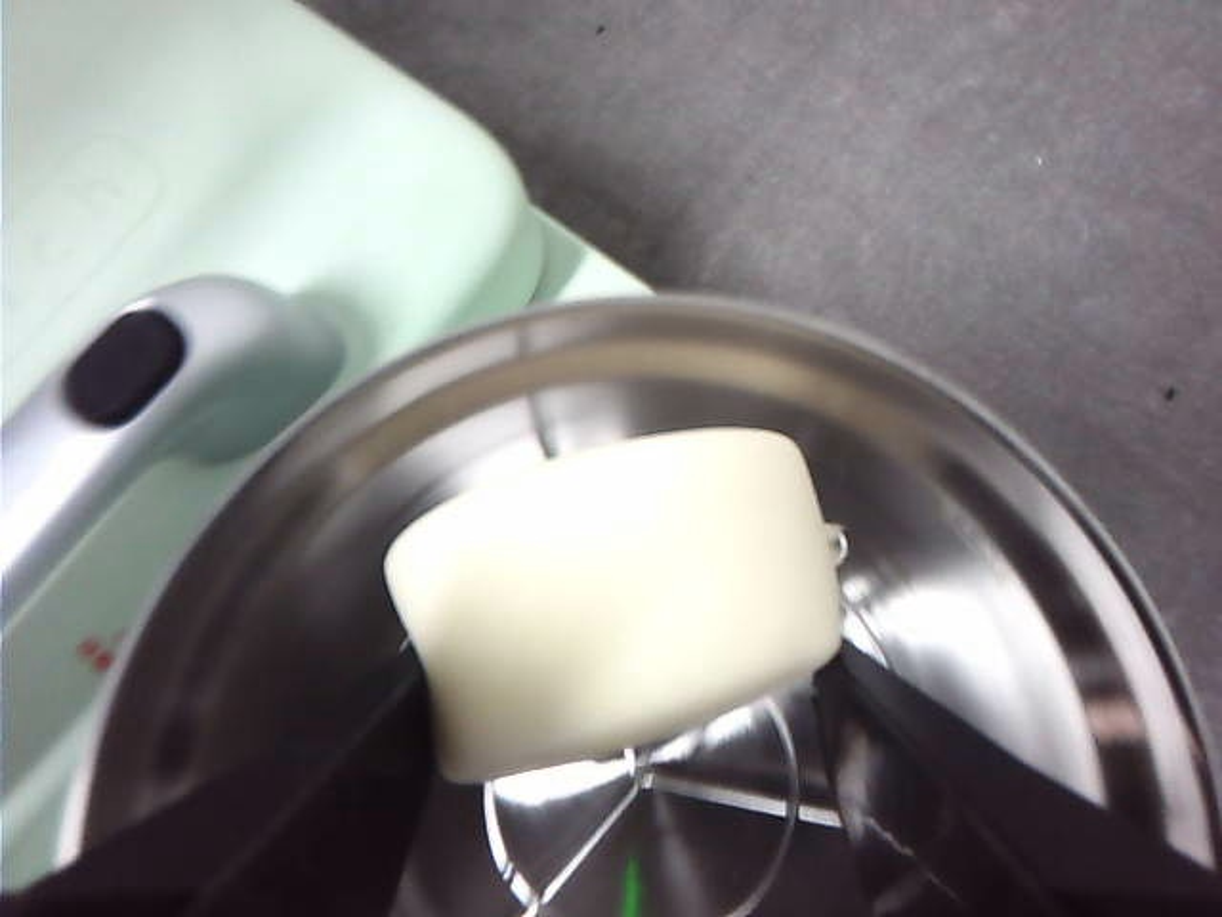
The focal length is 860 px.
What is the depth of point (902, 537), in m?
0.13
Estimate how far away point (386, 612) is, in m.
0.14
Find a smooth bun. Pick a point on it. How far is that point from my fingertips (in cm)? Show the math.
Where the fingertips would meet: pixel (633, 662), depth ≈ 12.3 cm
Smooth bun: pixel (621, 595), depth ≈ 9.5 cm
Forward = object depth − fingertip depth = 9.5 − 12.3 = -2.8 cm
Right of the fingertips ≈ -0.1 cm
Down from the fingertips ≈ -1.4 cm
Distance = √(forward² + right² + down²) = √((-2.8)² + (-0.1)² + (-1.4)²) = 3.1 cm
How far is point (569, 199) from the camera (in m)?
0.29
